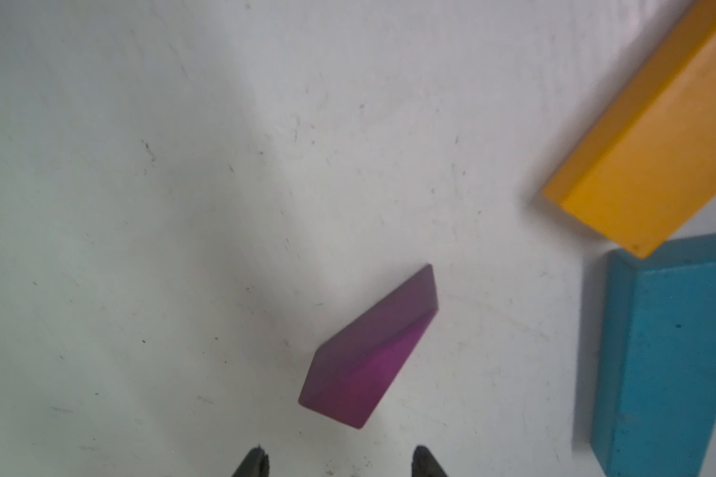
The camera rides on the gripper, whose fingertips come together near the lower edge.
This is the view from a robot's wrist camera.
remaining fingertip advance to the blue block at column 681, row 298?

About 0.018 m, forward only.

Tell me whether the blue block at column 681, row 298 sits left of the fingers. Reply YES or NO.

NO

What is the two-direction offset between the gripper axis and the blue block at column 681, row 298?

It's 0.098 m to the right and 0.042 m up in the gripper's frame.

